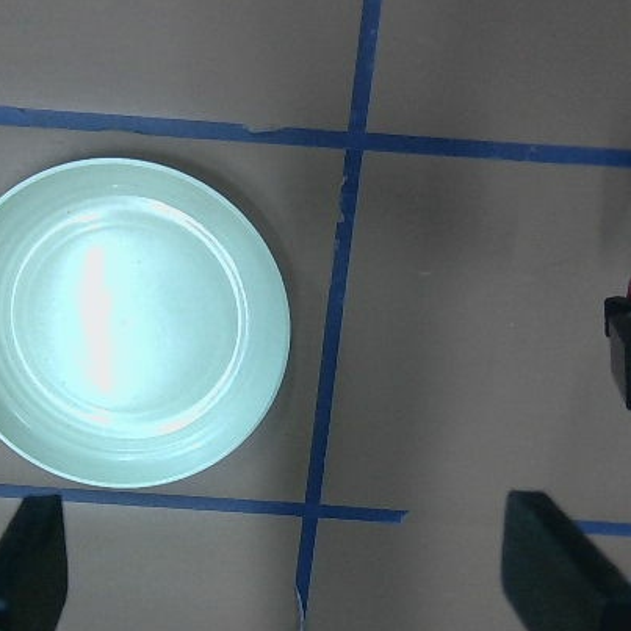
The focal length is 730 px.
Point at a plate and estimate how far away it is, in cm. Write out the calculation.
Position in the image: (118, 320)
Edges: (118, 158), (118, 486)
Apparent size = 486 - 158 = 328 px
Actual size ≈ 19.6 cm
Distance = focal length * actual size / apparent size = 730 * 19.6 / 328 = 43.6 cm
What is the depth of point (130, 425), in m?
0.454
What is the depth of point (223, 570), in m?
0.495
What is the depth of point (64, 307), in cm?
43.4
